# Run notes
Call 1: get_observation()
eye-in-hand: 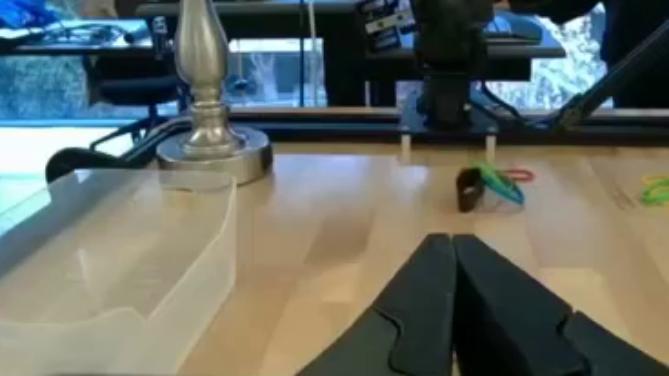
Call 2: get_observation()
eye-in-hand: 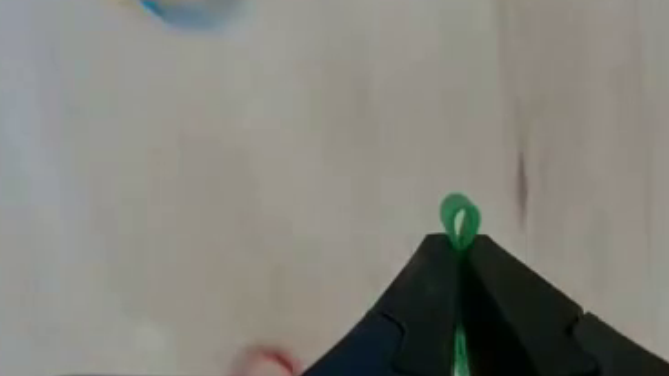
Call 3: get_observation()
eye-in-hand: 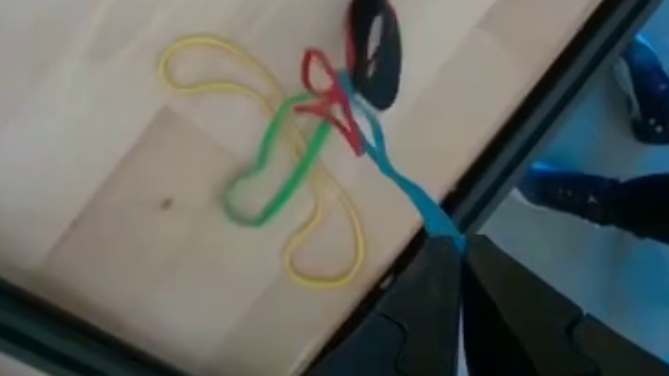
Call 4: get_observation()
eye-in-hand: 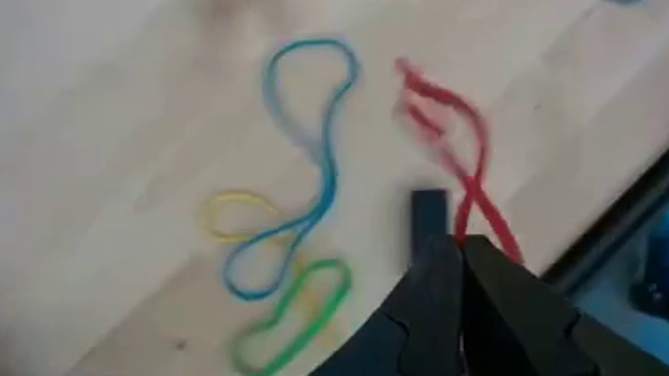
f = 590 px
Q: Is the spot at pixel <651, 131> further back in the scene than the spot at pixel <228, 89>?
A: yes
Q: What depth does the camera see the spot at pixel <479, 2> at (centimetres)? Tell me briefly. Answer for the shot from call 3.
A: About 28.8 centimeters from the camera.
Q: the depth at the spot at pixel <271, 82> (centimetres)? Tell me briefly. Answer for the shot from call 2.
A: Estimated at 21.0 centimeters.
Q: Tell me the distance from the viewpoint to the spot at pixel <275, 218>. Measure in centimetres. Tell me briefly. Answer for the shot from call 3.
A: About 29.8 centimeters from the camera.
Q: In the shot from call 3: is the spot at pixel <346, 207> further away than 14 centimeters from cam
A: yes
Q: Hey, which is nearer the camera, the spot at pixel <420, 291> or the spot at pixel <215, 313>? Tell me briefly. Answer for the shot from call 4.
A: Looks like the spot at pixel <420, 291>.
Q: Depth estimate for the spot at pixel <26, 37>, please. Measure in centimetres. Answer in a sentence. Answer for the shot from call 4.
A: I'd say 26.1 centimeters.
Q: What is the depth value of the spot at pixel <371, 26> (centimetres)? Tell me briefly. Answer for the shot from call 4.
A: 28.3 centimeters or so.
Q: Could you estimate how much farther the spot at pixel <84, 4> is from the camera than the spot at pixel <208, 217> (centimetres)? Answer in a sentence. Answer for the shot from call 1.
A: The spot at pixel <84, 4> sits 195.1 centimeters further back.
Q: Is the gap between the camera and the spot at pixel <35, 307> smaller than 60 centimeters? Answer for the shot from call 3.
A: yes
